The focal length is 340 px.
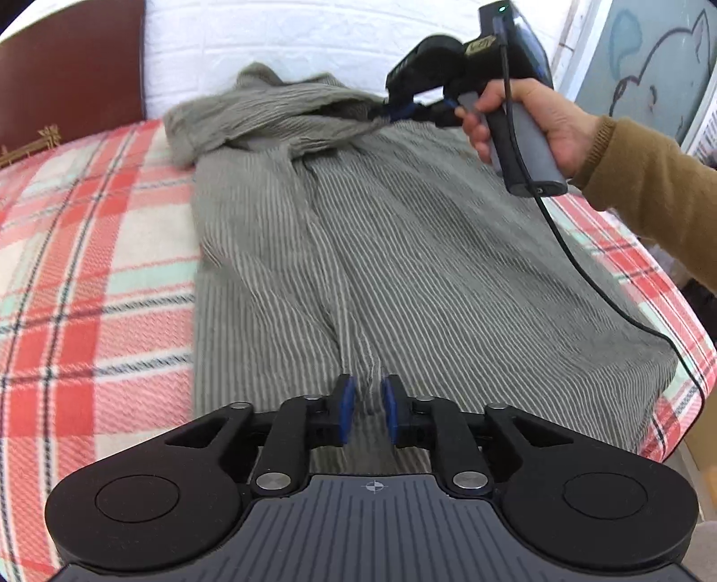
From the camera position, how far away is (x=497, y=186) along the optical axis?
14.24 inches

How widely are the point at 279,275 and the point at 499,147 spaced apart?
0.171 meters

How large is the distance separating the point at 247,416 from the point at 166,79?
570 millimetres

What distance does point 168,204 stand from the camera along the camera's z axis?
0.845 ft

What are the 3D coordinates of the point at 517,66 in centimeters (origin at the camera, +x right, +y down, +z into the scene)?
(10.8, -17.4, 18.3)

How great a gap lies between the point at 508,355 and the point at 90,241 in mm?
348

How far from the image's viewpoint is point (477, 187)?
34.4 cm

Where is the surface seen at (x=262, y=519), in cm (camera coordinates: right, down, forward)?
(-2.0, 3.9, 4.8)

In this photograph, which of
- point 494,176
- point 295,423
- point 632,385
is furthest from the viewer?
point 494,176

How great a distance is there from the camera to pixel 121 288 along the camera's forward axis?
0.629ft

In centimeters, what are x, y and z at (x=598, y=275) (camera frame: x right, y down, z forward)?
(23.4, -2.8, 28.5)

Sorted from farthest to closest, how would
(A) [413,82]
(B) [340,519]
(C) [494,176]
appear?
(C) [494,176] > (A) [413,82] > (B) [340,519]

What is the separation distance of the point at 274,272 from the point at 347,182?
13.2cm

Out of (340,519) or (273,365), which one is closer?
(340,519)

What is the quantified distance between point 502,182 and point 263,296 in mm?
325

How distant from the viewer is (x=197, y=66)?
380mm

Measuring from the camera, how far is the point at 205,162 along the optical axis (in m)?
0.290

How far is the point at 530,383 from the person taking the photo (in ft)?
0.614

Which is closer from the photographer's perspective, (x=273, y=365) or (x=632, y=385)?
(x=273, y=365)

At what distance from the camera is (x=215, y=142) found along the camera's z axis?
1.013 feet

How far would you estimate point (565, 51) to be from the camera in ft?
1.599

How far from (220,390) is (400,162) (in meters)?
0.294

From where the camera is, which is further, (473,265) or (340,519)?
(473,265)
